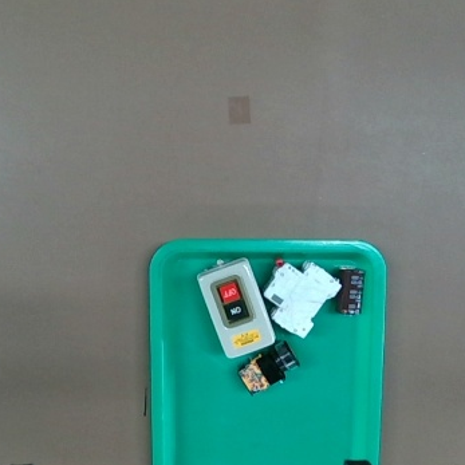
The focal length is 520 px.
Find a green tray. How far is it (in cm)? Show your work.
Pixel: (237, 454)
Edge pixels: (152, 380), (381, 380)
Span in the image = 381 − 152 = 229 px
Physical span ≈ 26.4 cm
Depth = focal length × physical span / span in the image = 520 × 26.4 / 229 = 59.9 cm
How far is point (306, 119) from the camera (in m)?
0.580
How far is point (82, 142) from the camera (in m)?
0.579
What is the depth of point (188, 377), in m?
0.614
